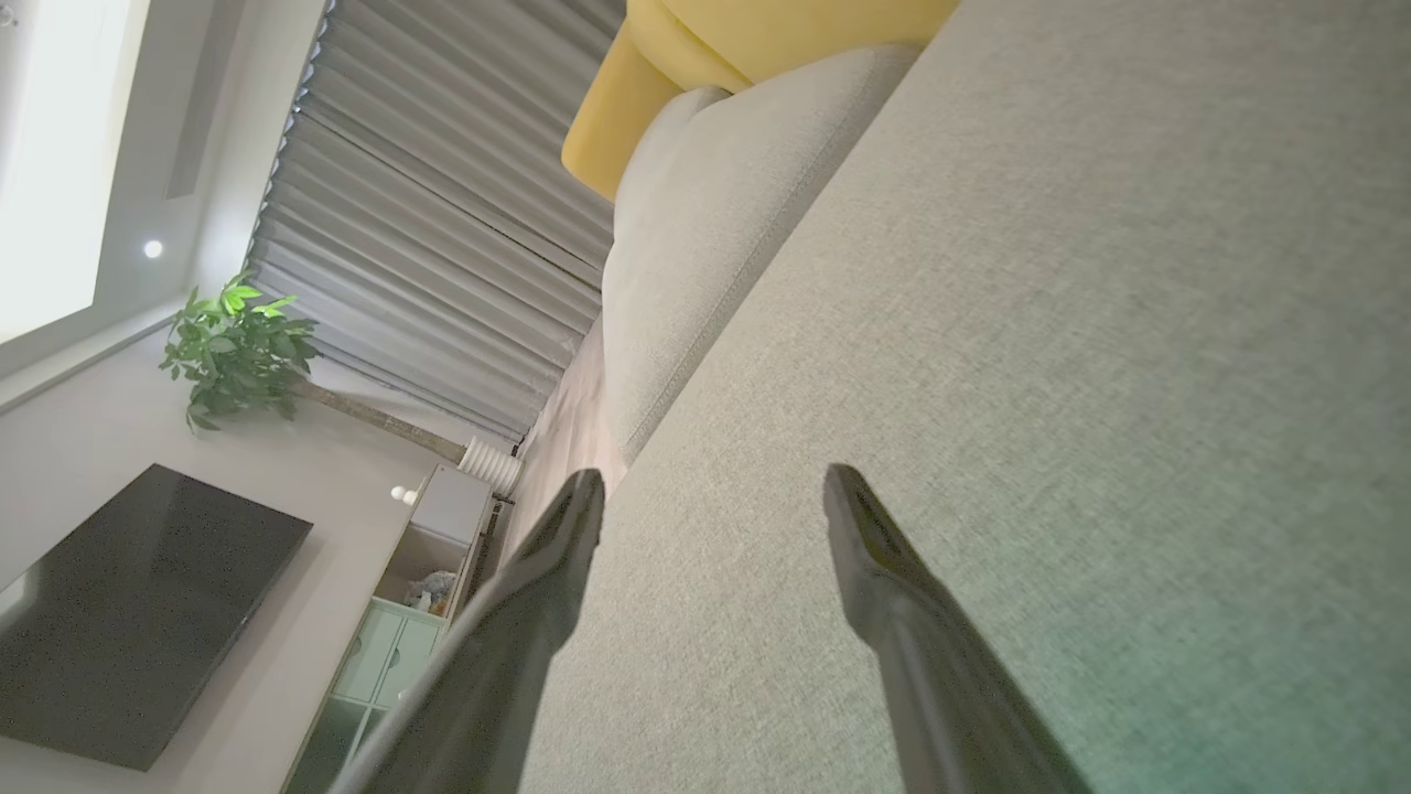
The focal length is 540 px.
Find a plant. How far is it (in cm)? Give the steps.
Position in the image: (233, 353)
Edges: (209, 431), (262, 295)
Size in the image = √((262 − 209)² + (431 − 295)²) = 146 px
Actual size ≈ 77.2 cm
Distance from the camera = focal length × actual size / size in the image = 540 × 77.2 / 146 = 285.5 cm
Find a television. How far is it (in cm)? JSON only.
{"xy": [133, 618], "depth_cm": 185.8}
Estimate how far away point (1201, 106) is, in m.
0.150
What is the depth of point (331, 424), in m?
3.230
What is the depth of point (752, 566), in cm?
22.5
